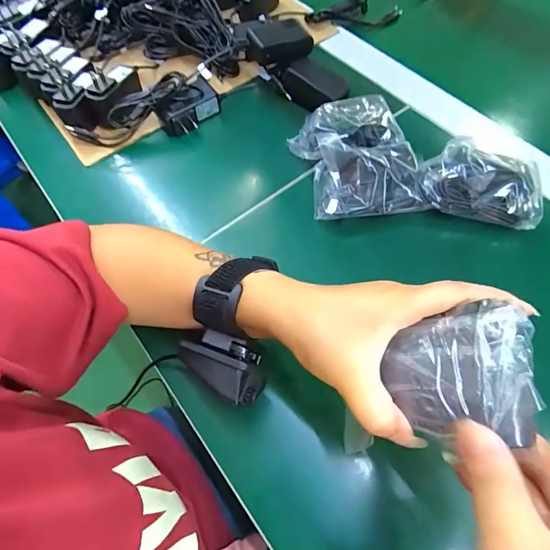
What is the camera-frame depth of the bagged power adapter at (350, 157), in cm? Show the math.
Opposite edges: (336, 101), (370, 216)
Real span across the line of sight ≈ 12.3 cm
Span in pixels = √((370 − 336)² + (216 − 101)²) = 120 px
Focal length ≈ 370 px
Depth = focal length × real span / span in pixels = 370 × 12.3 / 120 = 37.9 cm
